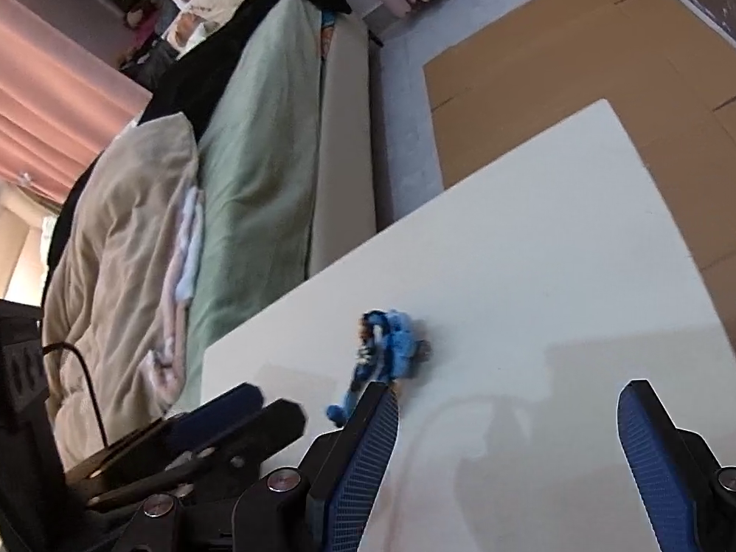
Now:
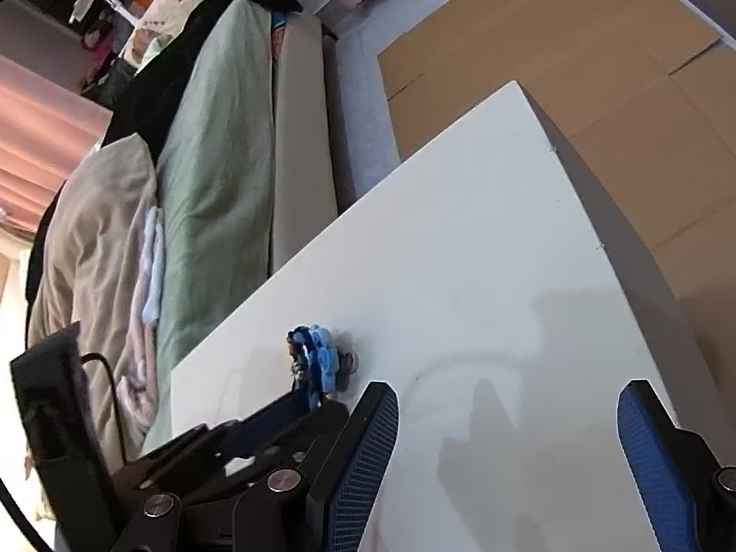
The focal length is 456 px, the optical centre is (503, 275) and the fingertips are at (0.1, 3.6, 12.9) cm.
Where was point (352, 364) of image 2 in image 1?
[425, 351]
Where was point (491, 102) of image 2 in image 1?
[579, 118]
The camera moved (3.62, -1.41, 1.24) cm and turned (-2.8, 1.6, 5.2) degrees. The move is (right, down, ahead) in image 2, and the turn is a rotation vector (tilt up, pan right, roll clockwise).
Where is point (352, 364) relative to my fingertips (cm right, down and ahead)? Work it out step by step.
In image 1: (425, 351)
Lens distortion: too large to triangulate
Depth ≈ 23.5 cm
Right of the camera ≈ -8.2 cm
Down from the camera ≈ 4.8 cm
Offset = (right, down, depth) − fingertips = (-8.2, 4.8, 23.5) − (0.1, 3.6, 12.9) = (-8.3, 1.2, 10.6) cm
Between the fingers? no
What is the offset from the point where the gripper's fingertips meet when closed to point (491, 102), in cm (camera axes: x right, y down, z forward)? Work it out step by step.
In image 1: (579, 118)
Lens distortion: too large to triangulate
Depth ≈ 23.7 cm
Right of the camera ≈ -0.7 cm
Down from the camera ≈ -9.4 cm
Offset = (right, down, depth) − fingertips = (-0.7, -9.4, 23.7) − (0.1, 3.6, 12.9) = (-0.8, -13.0, 10.8) cm
Between the fingers? no
